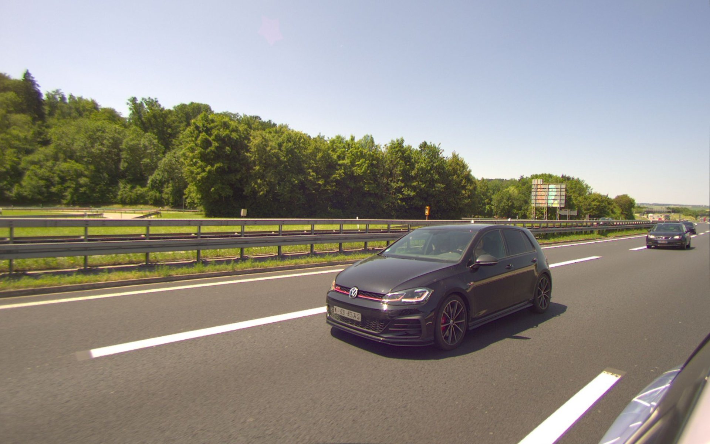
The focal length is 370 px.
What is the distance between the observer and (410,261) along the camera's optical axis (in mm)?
4967

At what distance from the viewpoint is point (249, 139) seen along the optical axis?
153 feet

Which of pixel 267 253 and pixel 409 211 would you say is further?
pixel 409 211

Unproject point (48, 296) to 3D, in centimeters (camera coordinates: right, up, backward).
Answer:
(-576, -145, -703)

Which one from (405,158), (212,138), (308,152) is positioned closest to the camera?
(212,138)

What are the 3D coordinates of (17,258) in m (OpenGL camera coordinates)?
(-7.10, -0.83, -7.84)

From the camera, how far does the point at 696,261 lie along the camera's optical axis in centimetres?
1349

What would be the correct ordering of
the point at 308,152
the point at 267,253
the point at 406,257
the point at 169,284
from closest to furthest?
1. the point at 406,257
2. the point at 169,284
3. the point at 267,253
4. the point at 308,152

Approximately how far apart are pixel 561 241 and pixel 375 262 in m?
25.0

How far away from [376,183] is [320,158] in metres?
10.7

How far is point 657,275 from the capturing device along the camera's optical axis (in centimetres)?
996

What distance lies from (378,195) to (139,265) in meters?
45.6

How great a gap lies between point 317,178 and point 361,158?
7.73 m

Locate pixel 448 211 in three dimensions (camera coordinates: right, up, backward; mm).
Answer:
(15700, 986, -58881)

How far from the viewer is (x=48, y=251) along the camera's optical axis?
8.21m

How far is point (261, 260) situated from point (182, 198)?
229ft

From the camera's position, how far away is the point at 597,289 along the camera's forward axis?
7.89 metres

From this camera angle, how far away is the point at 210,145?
4398 cm

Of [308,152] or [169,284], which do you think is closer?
[169,284]

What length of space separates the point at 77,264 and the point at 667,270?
1639cm

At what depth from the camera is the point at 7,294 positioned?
723 cm

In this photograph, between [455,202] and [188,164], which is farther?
[455,202]

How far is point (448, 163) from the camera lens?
5805 cm
